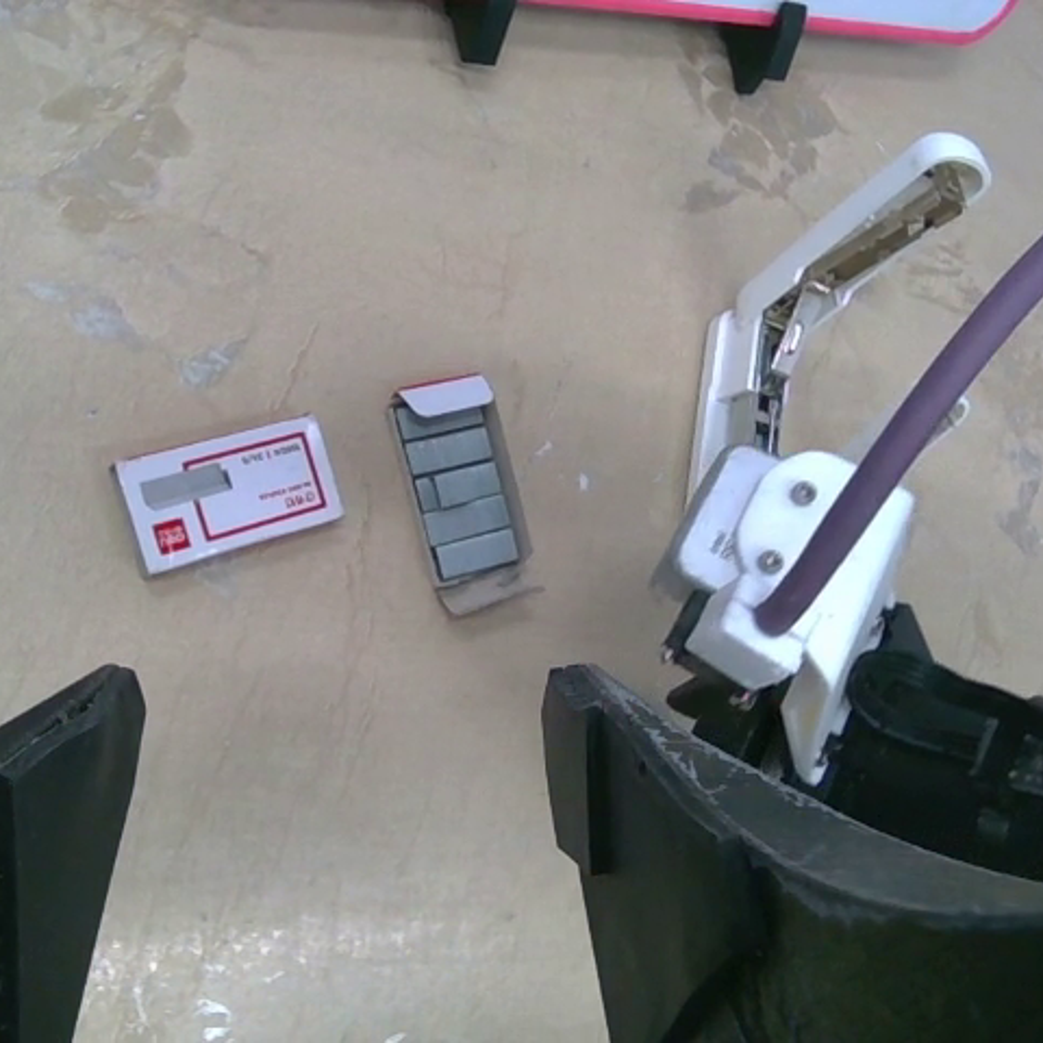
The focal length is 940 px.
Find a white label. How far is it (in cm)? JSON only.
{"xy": [237, 500], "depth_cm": 30.4}
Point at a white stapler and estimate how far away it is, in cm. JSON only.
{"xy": [826, 283], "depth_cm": 36.7}
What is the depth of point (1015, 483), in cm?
48.4
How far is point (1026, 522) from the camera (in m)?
0.48
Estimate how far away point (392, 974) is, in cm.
32.4
